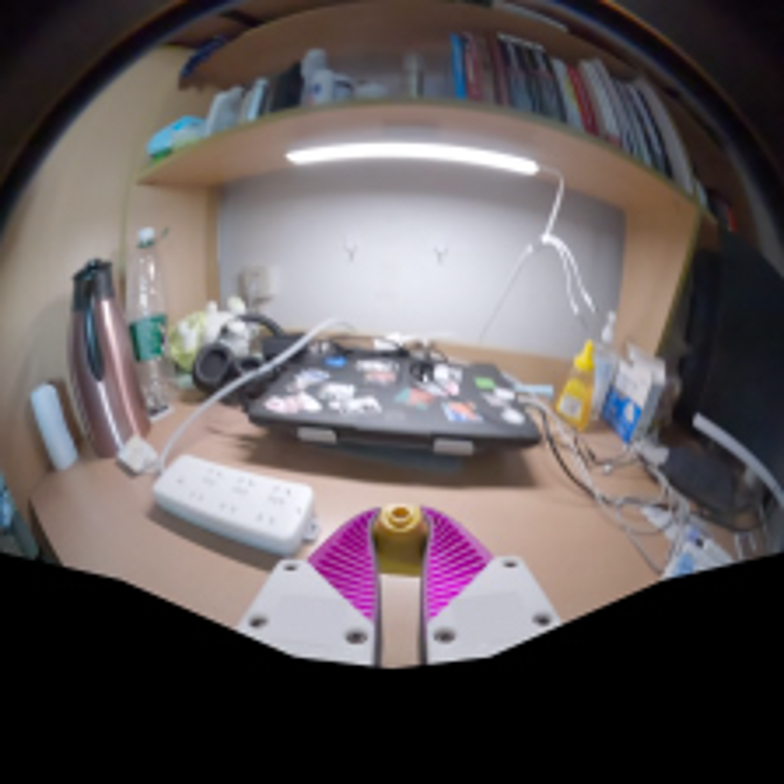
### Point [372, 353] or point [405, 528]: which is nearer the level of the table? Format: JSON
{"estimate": "point [372, 353]"}

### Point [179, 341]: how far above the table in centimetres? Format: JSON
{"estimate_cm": 8.7}

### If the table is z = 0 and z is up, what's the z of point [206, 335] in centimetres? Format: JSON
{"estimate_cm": 9.6}

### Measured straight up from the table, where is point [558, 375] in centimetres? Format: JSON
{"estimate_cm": 4.2}

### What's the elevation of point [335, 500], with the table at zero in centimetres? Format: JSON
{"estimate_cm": 0.0}

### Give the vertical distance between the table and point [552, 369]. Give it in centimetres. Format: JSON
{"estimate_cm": 5.3}

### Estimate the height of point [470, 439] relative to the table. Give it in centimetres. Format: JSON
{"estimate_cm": 5.3}

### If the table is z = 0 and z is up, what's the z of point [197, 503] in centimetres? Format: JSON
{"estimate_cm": 3.1}

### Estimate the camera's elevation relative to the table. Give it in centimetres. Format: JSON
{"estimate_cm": 24.0}

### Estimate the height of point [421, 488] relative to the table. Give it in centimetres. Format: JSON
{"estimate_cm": 0.0}

